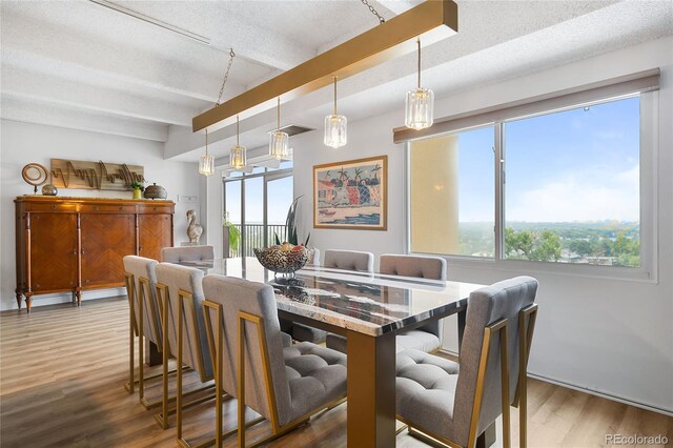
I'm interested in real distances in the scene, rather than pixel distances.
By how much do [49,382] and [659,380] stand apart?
13.2 feet

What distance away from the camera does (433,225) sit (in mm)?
3543

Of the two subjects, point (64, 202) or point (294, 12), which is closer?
point (294, 12)

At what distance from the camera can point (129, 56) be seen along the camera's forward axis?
11.3 ft

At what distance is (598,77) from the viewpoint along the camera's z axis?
2.46m

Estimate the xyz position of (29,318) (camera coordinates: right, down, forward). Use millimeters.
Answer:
(-3666, 1126, 4484)

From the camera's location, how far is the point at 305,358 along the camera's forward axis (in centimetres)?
181

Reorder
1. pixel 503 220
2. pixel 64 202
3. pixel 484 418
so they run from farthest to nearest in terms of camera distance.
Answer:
pixel 64 202 > pixel 503 220 > pixel 484 418

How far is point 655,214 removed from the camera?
2.27 m

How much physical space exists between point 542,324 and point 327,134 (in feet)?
6.87

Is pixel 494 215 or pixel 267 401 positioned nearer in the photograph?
pixel 267 401

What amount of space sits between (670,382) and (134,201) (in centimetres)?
608

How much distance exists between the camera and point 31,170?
5055mm

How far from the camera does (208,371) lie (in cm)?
185

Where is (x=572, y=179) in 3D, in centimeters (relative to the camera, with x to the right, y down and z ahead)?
(171, -32, 272)

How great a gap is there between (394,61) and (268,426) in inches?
103

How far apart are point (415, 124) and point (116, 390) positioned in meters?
2.59

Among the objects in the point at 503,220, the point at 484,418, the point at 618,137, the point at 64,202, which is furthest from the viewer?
the point at 64,202

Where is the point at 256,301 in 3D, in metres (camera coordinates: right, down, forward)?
(-0.30, 0.29, 1.40)

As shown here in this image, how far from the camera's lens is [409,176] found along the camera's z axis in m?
3.66

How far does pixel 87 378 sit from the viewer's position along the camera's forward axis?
275 cm

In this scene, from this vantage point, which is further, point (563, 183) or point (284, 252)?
point (563, 183)

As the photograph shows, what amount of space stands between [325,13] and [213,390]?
113 inches
